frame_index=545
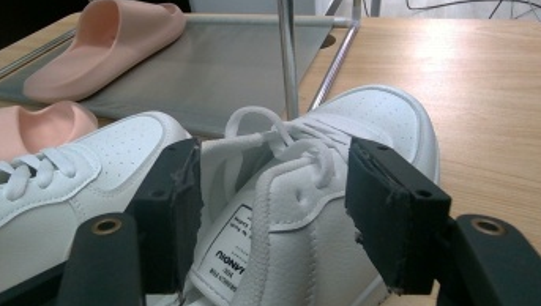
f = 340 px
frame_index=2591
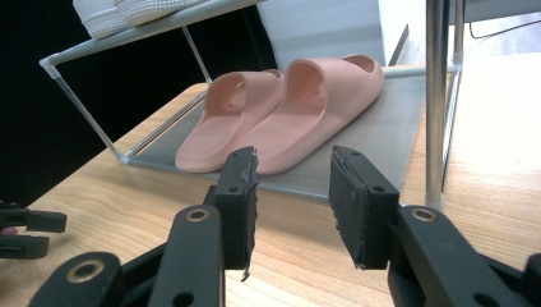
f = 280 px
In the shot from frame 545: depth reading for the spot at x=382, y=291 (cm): 18.3
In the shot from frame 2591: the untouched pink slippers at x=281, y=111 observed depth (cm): 37.2
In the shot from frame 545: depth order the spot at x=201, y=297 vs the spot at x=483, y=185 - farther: spot at x=483, y=185
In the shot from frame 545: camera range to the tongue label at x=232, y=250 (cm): 16.0
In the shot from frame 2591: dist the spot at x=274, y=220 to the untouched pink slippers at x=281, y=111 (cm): 15.7
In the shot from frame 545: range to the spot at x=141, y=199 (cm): 6.9
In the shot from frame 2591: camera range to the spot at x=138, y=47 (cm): 126.1
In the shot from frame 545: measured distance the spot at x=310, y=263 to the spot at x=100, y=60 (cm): 37.8
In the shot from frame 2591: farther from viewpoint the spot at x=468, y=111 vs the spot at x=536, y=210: spot at x=468, y=111
